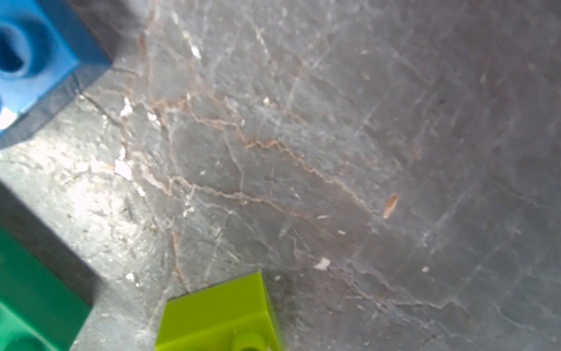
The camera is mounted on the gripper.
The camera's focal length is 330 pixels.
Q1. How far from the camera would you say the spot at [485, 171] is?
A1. approx. 10.2 cm

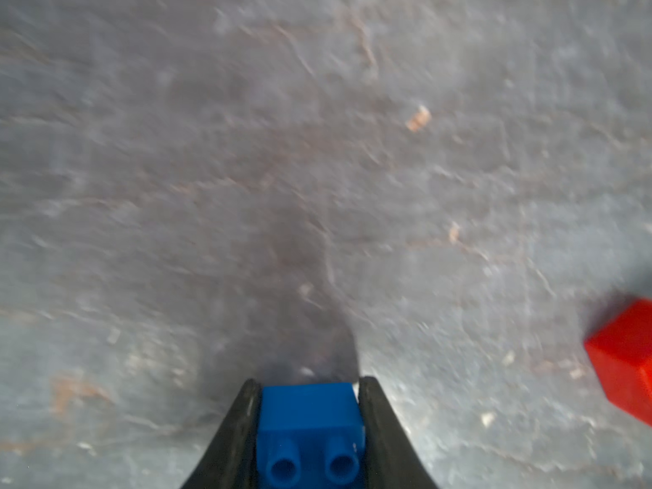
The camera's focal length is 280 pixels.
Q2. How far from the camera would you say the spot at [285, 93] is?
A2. approx. 8.7 cm

